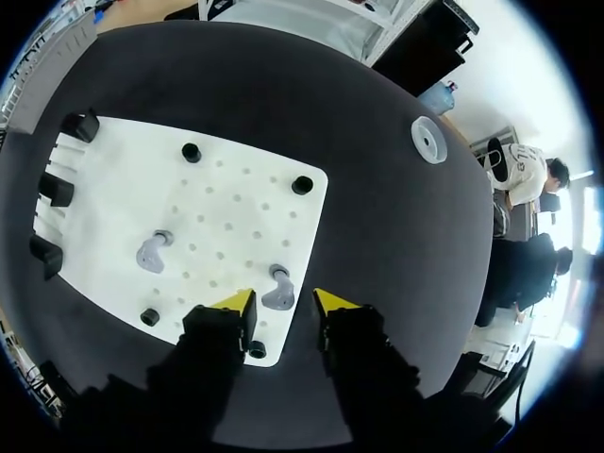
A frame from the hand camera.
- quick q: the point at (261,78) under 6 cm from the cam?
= no
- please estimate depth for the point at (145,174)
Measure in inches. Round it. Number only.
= 5
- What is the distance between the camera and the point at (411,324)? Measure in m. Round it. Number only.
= 0.17
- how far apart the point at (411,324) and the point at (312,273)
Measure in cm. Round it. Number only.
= 14
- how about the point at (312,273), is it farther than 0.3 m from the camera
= no
